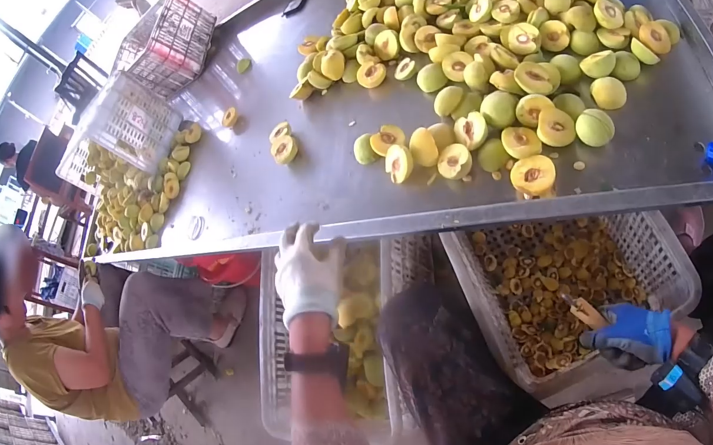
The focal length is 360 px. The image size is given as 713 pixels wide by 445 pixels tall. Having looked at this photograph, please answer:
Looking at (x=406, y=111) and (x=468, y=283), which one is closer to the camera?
(x=468, y=283)

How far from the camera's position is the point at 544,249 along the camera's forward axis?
0.770 metres

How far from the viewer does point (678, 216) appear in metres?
0.550

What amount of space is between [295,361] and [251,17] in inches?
54.05

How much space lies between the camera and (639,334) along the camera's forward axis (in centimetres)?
30.5

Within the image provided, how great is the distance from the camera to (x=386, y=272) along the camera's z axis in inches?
28.04

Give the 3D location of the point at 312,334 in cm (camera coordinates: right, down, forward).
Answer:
(-5.3, 12.5, 39.6)

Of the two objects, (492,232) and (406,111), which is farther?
(492,232)

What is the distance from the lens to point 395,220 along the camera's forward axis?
20.18 inches

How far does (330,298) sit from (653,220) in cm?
51.6

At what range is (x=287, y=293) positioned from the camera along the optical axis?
42.6 cm

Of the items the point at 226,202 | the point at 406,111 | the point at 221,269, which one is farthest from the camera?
the point at 221,269

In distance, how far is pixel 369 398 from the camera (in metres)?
0.845

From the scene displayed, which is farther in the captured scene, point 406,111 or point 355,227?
point 406,111

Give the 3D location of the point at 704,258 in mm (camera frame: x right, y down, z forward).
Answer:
(581, 60, 397)

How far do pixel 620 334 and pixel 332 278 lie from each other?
35.3cm

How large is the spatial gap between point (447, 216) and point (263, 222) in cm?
41.6

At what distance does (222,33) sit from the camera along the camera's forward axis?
1.353 metres

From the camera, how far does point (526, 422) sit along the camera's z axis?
0.373 metres

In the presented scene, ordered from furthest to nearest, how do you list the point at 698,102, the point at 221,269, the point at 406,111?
the point at 221,269
the point at 406,111
the point at 698,102

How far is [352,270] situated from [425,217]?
1.474ft

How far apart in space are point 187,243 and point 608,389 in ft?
3.502

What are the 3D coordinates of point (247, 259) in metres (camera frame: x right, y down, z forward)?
(-0.344, 0.113, 1.096)
